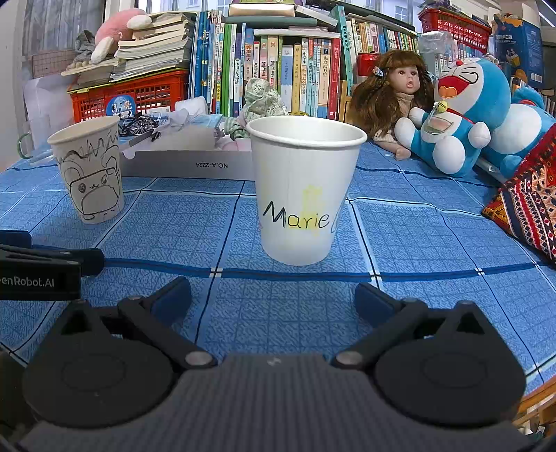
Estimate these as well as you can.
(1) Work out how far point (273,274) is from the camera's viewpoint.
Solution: About 16.6 cm.
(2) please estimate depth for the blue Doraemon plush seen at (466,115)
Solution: About 29.9 cm.
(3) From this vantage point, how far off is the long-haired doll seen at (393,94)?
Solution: About 43.3 cm.
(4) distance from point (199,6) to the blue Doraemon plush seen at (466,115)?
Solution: About 88.0 cm.
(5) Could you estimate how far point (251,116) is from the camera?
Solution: About 30.5 cm.
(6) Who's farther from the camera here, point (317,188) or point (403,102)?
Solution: Point (403,102).
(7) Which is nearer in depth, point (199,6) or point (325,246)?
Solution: Point (325,246).
